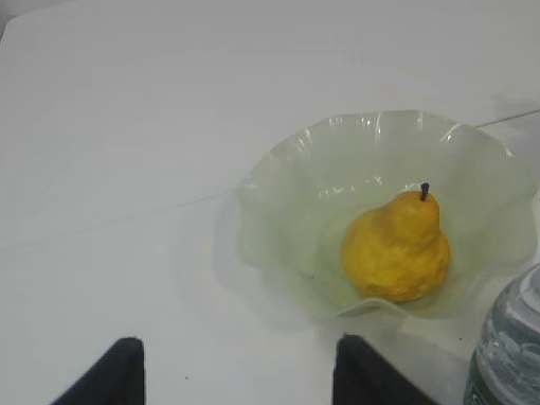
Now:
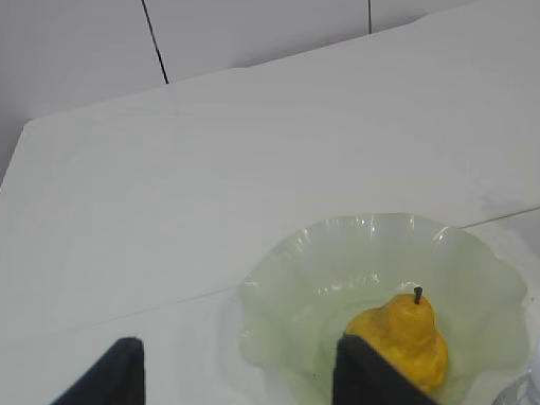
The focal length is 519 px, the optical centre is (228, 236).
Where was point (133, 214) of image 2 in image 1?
[126, 117]
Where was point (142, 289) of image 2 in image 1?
[137, 194]
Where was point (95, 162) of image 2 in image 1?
[84, 62]
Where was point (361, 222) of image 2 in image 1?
[366, 122]
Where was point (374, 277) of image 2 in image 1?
[377, 179]
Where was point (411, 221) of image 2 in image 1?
[419, 119]
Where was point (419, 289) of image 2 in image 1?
[426, 186]
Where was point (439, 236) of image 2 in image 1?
[448, 136]
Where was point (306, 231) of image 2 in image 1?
[308, 131]
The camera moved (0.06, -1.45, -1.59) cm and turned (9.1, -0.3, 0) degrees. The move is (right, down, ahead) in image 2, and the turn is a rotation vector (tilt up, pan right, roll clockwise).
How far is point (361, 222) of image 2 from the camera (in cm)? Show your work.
Match in image 1: (366, 122)
Lens distortion: small
Corrected for the turn = (366, 122) rotated by (-9.1, 0.3, 0) degrees = (366, 206)
Parallax in y = 206 - 222 = -16 px
Pixels from centre = 206 - 236 = -30 px
Depth = (focal length * move down - pixels from centre * move ahead) / parallax = (519 * (-1.45) - (-30) * (-1.59)) / (-16) = (-752.55 - 47.7) / (-16) = -800.25 / (-16) = 50.0 cm
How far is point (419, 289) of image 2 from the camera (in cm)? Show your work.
Match in image 1: (426, 186)
Lens distortion: small
Corrected for the turn = (426, 186) rotated by (-9.1, 0.3, 0) degrees = (429, 269)
Parallax in y = 269 - 289 = -20 px
Pixels from centre = 269 - 236 = 33 px
Depth = (focal length * move down - pixels from centre * move ahead) / parallax = (519 * (-1.45) - 33 * (-1.59)) / (-20) = (-752.55 - (-52.47)) / (-20) = -700.08 / (-20) = 35.0 cm
